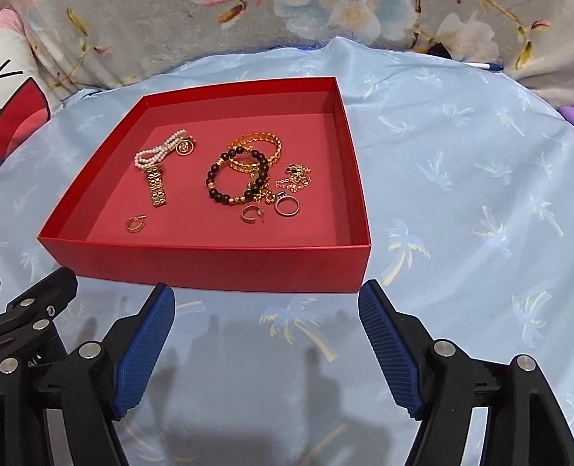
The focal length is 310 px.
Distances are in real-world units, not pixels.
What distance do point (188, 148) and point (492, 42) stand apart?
0.519 meters

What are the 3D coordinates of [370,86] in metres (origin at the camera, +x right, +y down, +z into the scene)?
(0.109, -0.184, 0.352)

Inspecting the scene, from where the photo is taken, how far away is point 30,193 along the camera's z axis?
30.2cm

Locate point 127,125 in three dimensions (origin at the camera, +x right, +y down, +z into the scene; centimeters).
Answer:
(-18.2, -12.1, 30.3)

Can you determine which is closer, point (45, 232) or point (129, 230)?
point (45, 232)

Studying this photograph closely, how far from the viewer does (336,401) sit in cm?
15.4

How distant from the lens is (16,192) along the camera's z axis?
307 millimetres

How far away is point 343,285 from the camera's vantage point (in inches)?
7.52

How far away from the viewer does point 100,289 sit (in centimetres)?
20.9

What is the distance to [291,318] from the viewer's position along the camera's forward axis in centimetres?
19.1

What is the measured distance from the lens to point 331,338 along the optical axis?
180 mm

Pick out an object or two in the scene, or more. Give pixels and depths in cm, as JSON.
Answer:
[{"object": "jewelry", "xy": [245, 174], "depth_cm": 28.7}, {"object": "red tray", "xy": [215, 268], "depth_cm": 18.3}]

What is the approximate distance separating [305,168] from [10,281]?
317 mm

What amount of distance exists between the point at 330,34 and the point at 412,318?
473mm

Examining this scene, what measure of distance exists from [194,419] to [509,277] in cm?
23.7

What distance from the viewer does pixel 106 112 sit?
392mm

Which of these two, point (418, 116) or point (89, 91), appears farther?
point (89, 91)

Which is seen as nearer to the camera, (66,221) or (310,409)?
(310,409)
